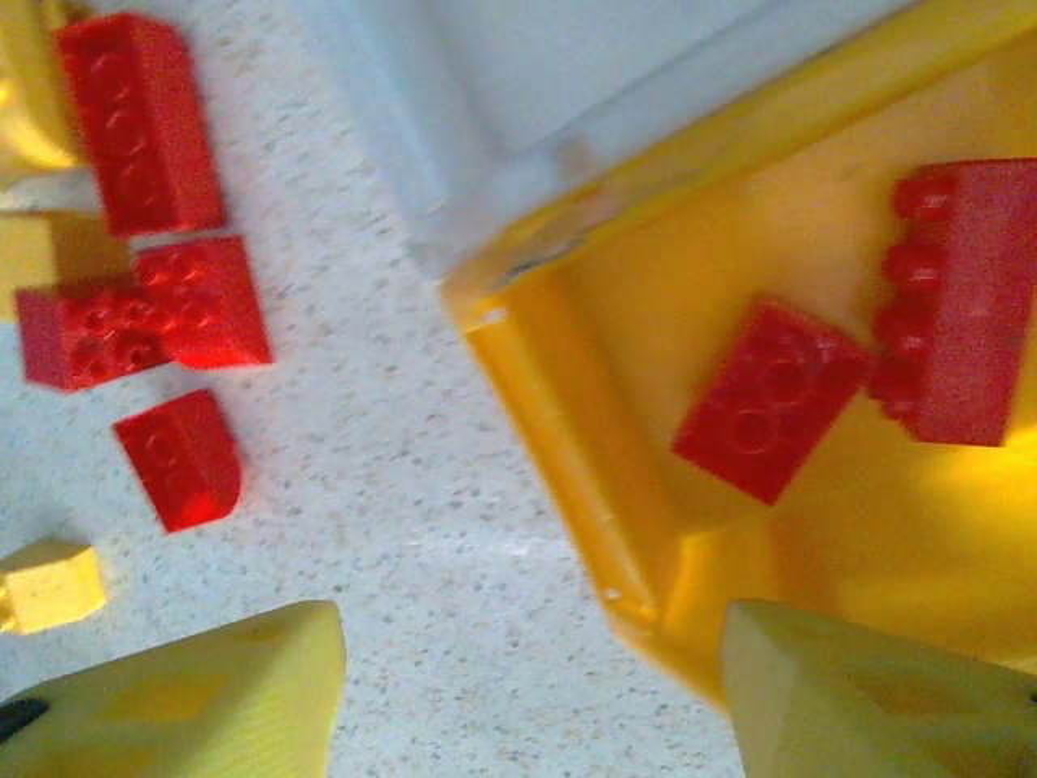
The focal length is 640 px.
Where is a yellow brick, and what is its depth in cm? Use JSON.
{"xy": [49, 585], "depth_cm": 28.3}
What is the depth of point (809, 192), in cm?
16.8
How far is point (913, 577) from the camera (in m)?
0.14
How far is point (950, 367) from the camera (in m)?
0.14
